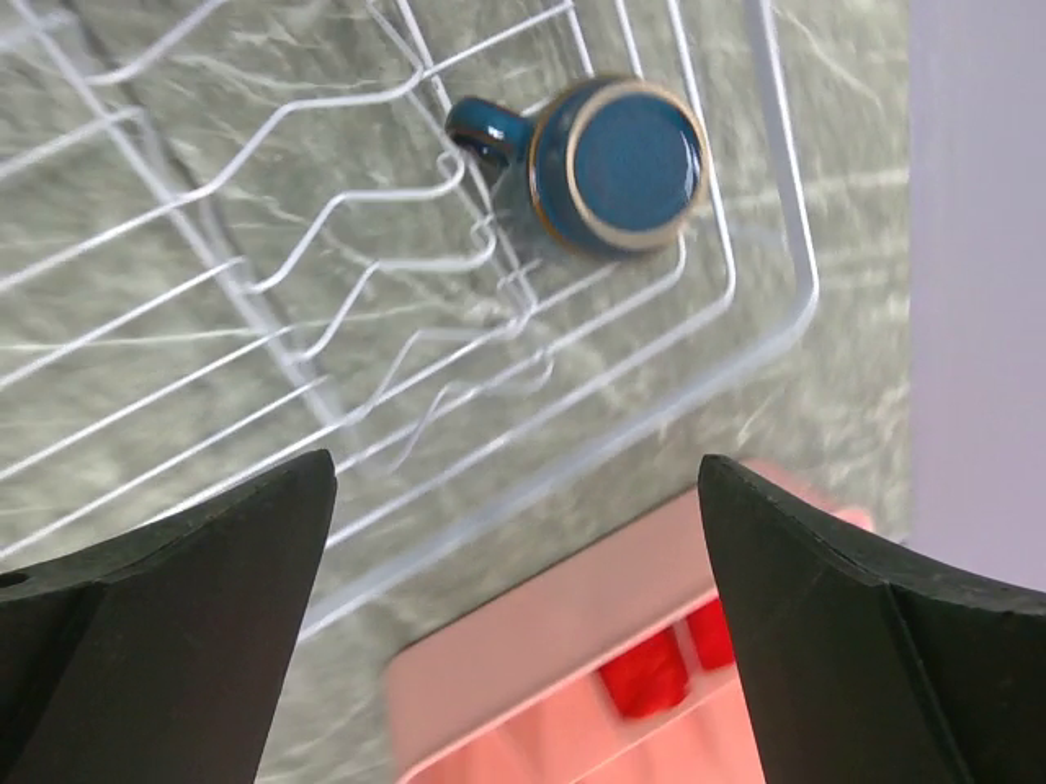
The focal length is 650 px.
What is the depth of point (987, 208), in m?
0.351
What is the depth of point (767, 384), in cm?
41.2
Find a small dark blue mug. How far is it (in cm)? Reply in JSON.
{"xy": [612, 159], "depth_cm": 20.3}
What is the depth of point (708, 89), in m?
0.313
